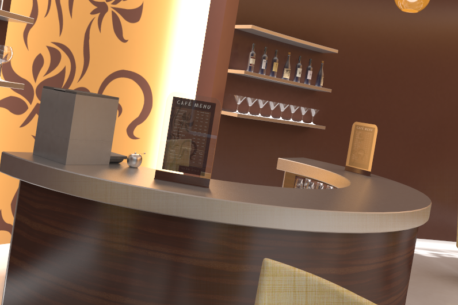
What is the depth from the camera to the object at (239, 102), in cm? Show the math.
Opposite edges: (236, 94), (238, 113)
Physical size across the line of sight ≈ 18.5 cm
Size in pixels = √((238 − 236)² + (113 − 94)²) = 19 px
Focal length ≈ 510 px
Distance = focal length × physical size / size in pixels = 510 × 18.5 / 19 = 496.6 cm
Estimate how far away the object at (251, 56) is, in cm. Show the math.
Opposite edges: (254, 43), (249, 71)
Physical size across the line of sight ≈ 29.0 cm
Size in pixels = √((254 − 249)² + (71 − 43)²) = 28 px
Distance = focal length × physical size / size in pixels = 510 × 29.0 / 28 = 528.2 cm
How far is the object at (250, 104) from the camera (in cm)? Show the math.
Opposite edges: (255, 98), (247, 114)
Physical size across the line of sight ≈ 18.2 cm
Size in pixels = √((255 − 247)² + (114 − 98)²) = 18 px
Distance = focal length × physical size / size in pixels = 510 × 18.2 / 18 = 515.7 cm
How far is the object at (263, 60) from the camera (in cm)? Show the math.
Opposite edges: (266, 47), (261, 74)
Physical size across the line of sight ≈ 28.5 cm
Size in pixels = √((266 − 261)² + (74 − 47)²) = 27 px
Distance = focal length × physical size / size in pixels = 510 × 28.5 / 27 = 538.3 cm
